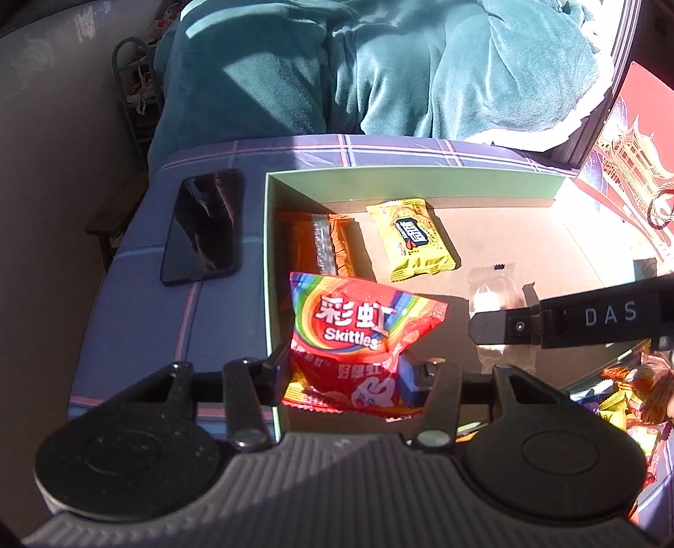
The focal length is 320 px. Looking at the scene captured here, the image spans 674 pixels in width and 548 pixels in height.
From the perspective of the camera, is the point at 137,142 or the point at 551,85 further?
the point at 137,142

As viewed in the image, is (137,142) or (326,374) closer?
(326,374)

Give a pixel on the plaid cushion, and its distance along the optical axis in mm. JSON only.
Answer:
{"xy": [177, 320], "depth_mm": 236}

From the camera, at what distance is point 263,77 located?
40.0cm

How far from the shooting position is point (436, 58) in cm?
44.7

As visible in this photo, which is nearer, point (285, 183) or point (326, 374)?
point (326, 374)

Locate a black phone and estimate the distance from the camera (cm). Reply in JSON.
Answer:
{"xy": [202, 227], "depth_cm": 29.5}

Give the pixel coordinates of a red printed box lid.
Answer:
[627,168]

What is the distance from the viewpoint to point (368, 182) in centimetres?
29.8

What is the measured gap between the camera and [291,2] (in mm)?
442

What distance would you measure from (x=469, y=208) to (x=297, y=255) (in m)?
0.214

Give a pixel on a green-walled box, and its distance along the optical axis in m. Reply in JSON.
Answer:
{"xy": [413, 183], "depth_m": 0.306}

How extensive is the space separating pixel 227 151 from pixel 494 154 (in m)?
0.403

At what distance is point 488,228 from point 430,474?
0.325 m

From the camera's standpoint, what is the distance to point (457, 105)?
0.441 meters

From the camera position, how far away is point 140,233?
0.987ft

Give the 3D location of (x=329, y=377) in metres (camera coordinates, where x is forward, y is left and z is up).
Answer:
(0.134, 0.005, -0.048)

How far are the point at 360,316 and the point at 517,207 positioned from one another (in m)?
0.317

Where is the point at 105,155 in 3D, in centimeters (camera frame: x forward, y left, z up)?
(84.0, 84.7, 41.2)

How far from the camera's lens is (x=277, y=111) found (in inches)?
16.27

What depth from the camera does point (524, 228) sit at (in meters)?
0.330
